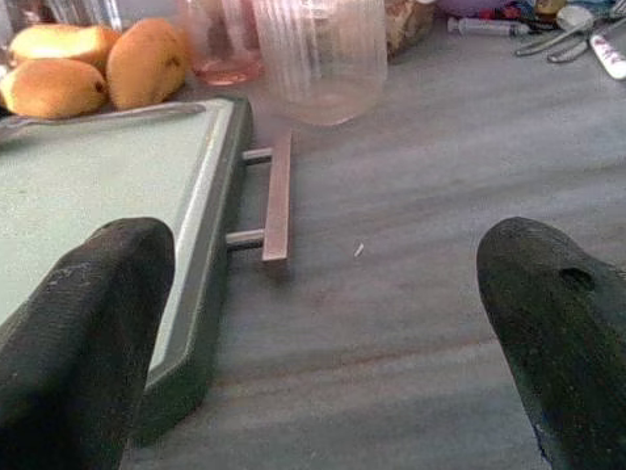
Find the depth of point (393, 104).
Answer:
Approximately 38.7 centimeters.
